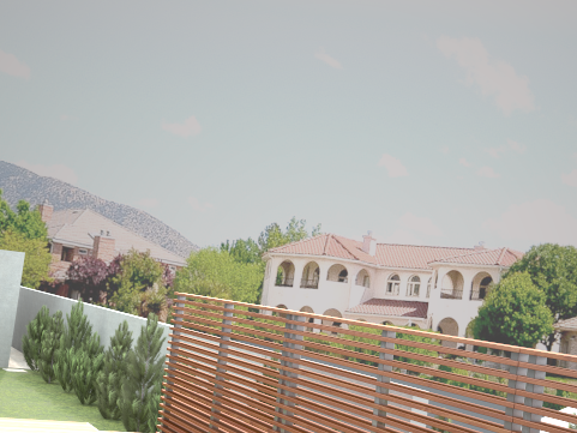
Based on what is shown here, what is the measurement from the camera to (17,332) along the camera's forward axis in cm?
3147

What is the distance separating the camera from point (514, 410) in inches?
261

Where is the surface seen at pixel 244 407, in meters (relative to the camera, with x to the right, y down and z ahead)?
(-0.44, 1.92, 10.79)

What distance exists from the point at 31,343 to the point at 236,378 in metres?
14.9

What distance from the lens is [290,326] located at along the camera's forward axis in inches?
394

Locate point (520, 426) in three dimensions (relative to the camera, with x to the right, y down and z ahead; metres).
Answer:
(1.45, 1.31, 6.64)

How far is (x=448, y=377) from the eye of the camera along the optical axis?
7285 mm

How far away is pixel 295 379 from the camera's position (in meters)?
9.62

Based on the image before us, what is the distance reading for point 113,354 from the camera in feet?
61.3

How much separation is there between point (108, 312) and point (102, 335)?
0.54 meters

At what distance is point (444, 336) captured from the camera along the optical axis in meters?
7.40

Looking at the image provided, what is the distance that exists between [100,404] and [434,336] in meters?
11.9

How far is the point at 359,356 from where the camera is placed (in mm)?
8524

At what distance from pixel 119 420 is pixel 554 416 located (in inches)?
529

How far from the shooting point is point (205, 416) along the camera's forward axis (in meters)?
11.7

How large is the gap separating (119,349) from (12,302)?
8.26 meters

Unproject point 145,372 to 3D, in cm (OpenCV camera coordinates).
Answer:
(-226, 248, 1706)
